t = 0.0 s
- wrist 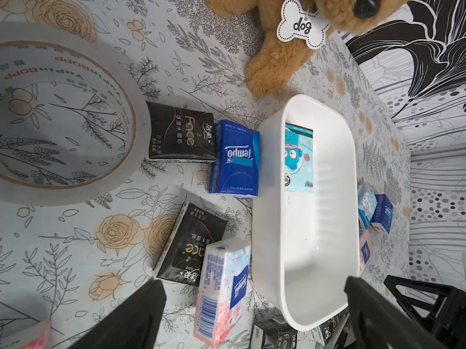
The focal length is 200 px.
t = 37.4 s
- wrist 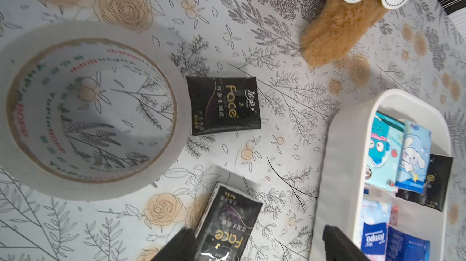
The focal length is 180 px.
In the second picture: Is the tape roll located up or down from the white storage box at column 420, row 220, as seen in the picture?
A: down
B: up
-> B: up
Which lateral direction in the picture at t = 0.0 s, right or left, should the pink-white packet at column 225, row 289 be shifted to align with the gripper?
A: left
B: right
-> B: right
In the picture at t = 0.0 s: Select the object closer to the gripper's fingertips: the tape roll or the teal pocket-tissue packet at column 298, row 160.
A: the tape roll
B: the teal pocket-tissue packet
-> B: the teal pocket-tissue packet
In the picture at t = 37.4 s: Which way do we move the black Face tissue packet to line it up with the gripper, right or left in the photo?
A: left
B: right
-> A: left
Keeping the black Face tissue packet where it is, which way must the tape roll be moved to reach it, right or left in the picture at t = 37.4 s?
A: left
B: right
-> B: right
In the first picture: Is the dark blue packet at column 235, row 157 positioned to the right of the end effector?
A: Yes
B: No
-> B: No
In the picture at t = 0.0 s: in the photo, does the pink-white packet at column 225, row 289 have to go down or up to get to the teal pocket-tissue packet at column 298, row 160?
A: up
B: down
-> A: up
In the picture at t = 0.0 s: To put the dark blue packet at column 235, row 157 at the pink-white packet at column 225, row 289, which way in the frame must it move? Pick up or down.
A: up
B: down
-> B: down
